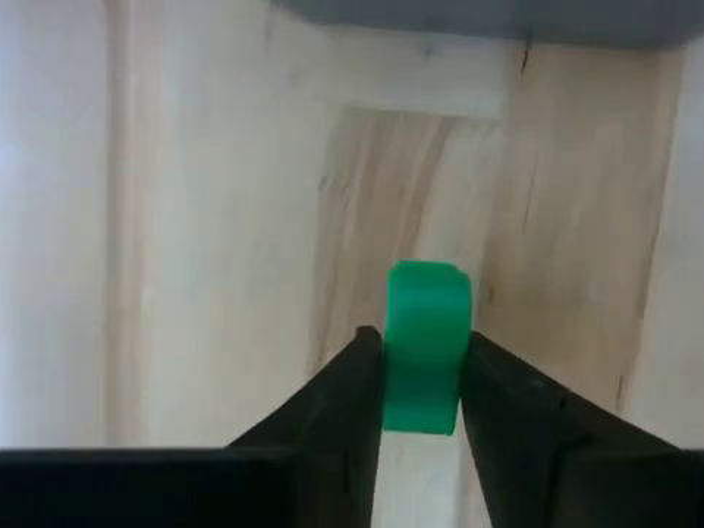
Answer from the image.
Distance from the end of the fingers to the small green block located at x=427, y=332, please. Report lengths in metres. Leave out the unit.
Answer: 0.013
